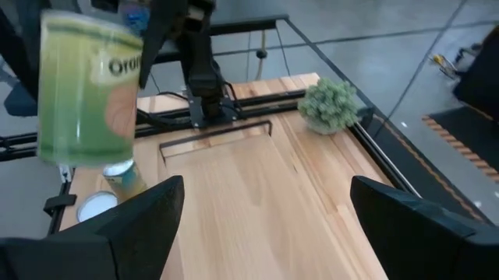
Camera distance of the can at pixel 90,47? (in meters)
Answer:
0.162 meters
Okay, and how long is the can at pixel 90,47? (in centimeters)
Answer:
9.8 centimeters
